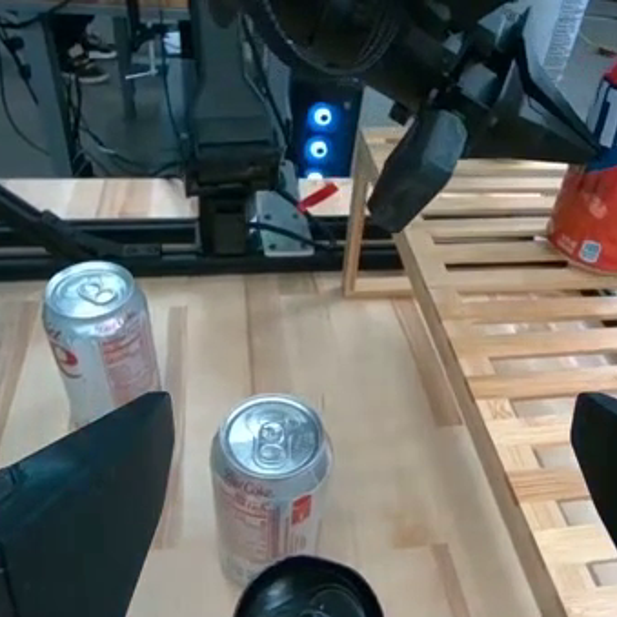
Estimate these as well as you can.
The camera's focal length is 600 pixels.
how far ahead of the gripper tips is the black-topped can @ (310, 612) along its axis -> 2.6 inches
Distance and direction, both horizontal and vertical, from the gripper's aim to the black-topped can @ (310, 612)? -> left 0.8 inches and down 4.5 inches
